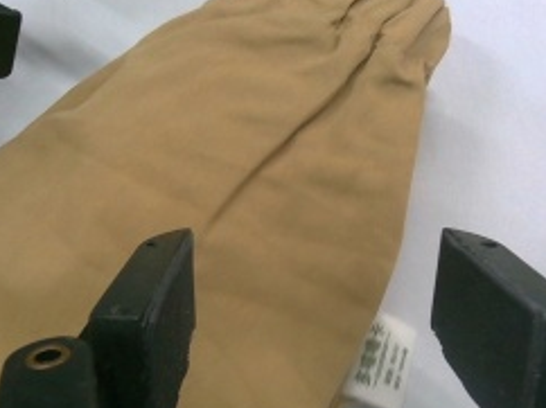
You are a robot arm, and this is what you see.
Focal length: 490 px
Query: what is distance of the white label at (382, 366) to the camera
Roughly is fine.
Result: ~14 centimetres
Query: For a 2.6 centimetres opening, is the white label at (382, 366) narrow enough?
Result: yes
